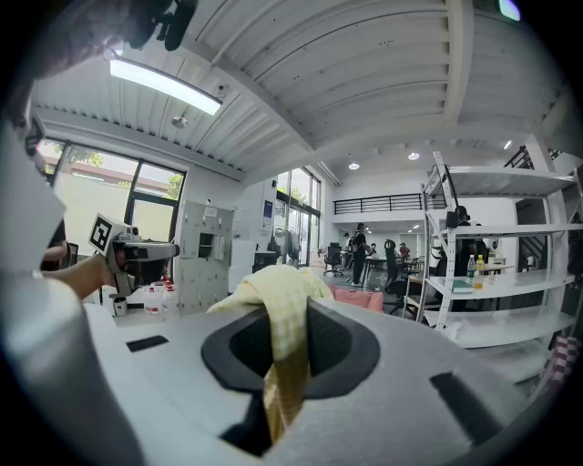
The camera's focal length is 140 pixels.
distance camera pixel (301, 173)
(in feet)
19.9
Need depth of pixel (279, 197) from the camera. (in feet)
15.7
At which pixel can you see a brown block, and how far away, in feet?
not in view
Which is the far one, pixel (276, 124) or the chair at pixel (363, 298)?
pixel (276, 124)
